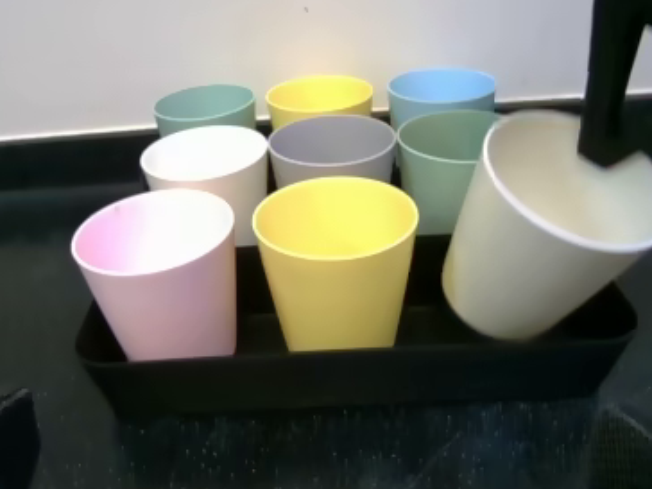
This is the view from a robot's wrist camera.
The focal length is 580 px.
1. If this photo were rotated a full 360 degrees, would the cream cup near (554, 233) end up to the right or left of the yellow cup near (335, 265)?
right
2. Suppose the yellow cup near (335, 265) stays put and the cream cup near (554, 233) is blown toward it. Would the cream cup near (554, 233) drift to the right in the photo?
no
